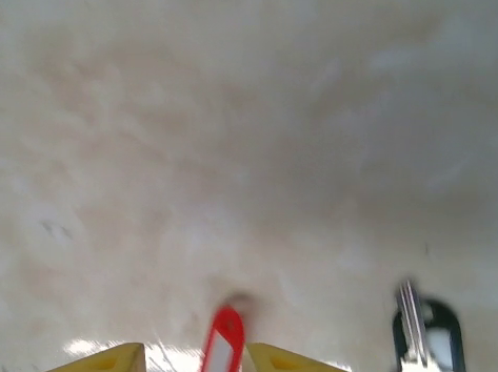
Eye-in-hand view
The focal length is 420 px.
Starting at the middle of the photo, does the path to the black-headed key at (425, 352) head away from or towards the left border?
away from

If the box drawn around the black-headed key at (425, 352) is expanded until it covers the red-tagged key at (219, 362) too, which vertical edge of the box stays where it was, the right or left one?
right

